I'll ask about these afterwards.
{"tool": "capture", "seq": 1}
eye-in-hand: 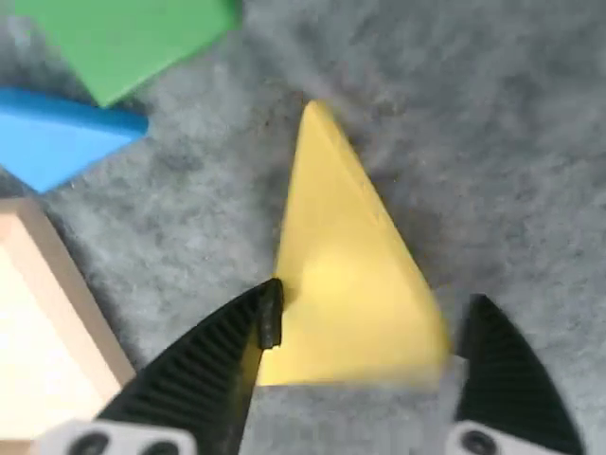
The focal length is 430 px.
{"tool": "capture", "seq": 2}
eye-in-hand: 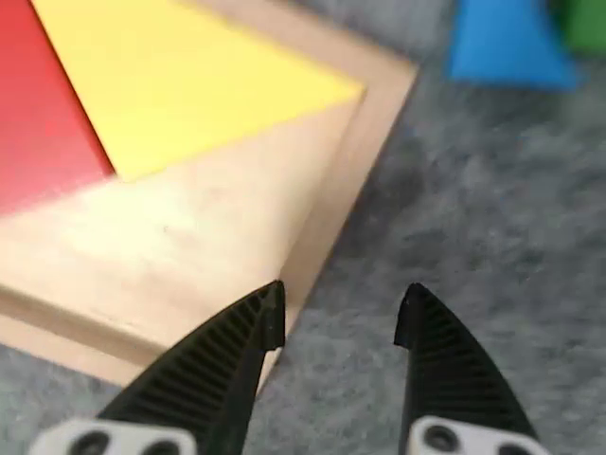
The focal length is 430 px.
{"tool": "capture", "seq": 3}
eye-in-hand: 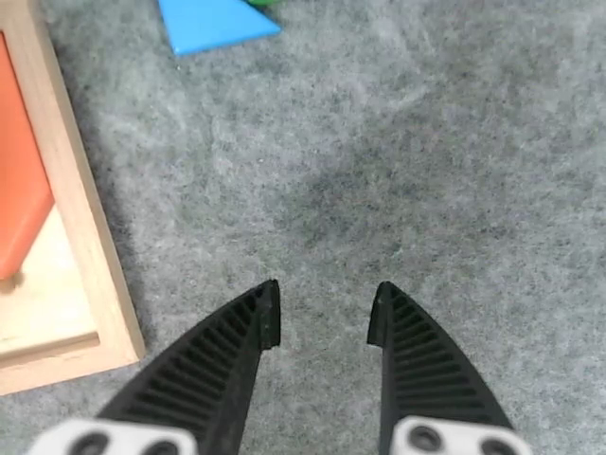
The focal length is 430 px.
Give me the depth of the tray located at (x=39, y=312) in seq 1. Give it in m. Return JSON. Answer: {"value_m": 0.132}
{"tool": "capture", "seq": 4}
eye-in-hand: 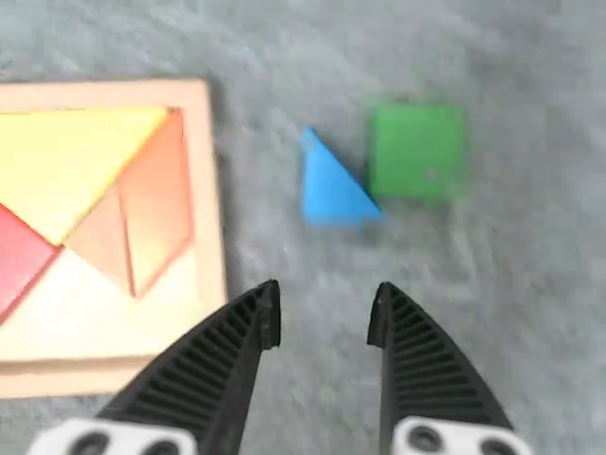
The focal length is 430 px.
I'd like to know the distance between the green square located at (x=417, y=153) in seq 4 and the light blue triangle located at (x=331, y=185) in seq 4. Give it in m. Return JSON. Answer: {"value_m": 0.036}
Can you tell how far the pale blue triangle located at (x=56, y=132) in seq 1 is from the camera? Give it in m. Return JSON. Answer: {"value_m": 0.090}
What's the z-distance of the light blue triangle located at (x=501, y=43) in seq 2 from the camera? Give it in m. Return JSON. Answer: {"value_m": 0.111}
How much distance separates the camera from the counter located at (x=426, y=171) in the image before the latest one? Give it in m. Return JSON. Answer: {"value_m": 0.152}
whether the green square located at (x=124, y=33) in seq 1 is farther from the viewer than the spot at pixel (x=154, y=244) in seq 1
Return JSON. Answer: {"value": false}
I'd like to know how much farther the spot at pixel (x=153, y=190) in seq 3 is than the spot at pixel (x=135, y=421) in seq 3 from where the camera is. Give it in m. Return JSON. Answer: {"value_m": 0.073}
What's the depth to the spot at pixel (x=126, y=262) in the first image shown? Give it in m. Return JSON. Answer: {"value_m": 0.121}
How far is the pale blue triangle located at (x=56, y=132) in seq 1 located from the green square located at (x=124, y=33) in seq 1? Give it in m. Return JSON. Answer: {"value_m": 0.028}
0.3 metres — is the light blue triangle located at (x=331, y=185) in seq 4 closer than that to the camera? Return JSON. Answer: {"value": true}
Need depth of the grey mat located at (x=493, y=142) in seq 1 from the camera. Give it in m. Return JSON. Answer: {"value_m": 0.095}
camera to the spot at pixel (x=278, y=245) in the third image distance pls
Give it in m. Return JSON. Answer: {"value_m": 0.154}
